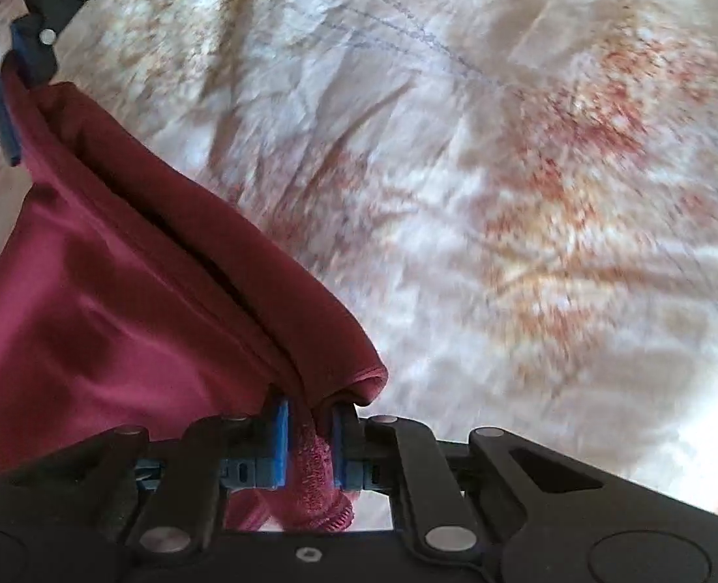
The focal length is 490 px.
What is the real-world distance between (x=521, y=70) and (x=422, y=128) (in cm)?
8.1

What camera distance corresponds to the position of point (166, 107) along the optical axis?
0.907 ft

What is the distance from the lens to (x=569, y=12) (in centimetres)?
27.6

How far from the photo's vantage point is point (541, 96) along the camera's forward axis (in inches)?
11.01

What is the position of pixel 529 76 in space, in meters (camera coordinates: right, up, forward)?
(0.113, 0.137, 0.281)

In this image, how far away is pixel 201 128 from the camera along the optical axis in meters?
0.280

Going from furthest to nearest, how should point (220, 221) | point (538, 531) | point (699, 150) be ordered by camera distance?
point (699, 150)
point (220, 221)
point (538, 531)

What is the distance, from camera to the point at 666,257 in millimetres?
274

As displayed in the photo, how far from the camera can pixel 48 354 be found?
0.231m

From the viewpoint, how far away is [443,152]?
281mm

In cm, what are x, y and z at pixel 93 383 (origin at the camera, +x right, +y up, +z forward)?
(-13.8, -4.9, 22.5)

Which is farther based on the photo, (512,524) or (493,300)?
(493,300)

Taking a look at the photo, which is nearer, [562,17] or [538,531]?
[538,531]

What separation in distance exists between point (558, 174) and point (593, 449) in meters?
0.174

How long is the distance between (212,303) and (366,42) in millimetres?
228

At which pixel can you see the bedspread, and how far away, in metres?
(456, 159), 0.281 metres

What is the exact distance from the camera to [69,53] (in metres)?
0.268

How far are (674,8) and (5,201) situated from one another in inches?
20.06
